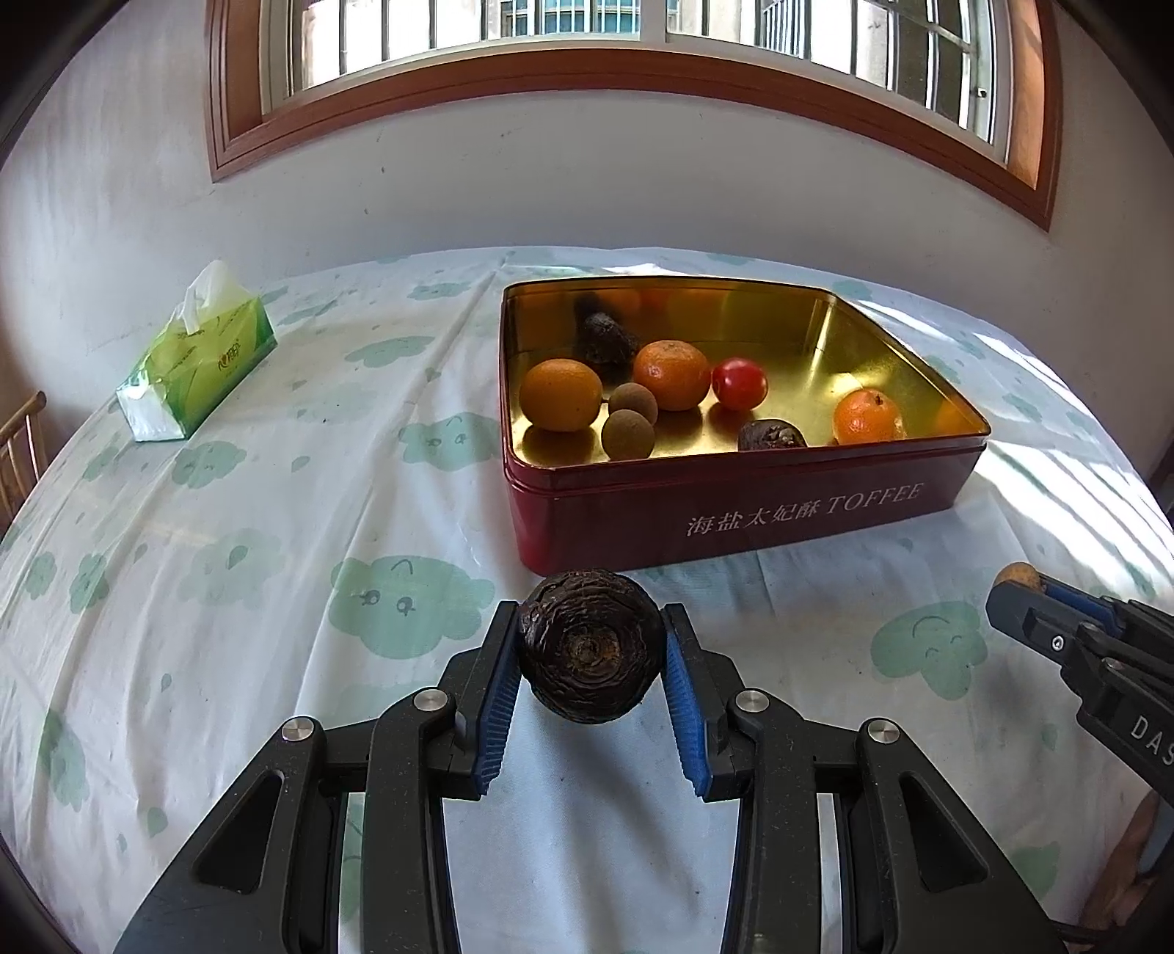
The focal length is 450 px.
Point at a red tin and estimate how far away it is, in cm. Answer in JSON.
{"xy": [698, 498], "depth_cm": 14.3}
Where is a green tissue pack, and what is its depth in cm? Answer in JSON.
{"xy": [218, 336], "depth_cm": 24.6}
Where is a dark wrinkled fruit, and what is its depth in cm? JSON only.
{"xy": [593, 630], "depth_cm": 10.3}
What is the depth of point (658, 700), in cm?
13.0
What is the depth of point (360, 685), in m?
0.128
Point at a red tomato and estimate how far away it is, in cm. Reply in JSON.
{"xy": [739, 382], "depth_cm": 22.2}
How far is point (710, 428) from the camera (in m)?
0.229
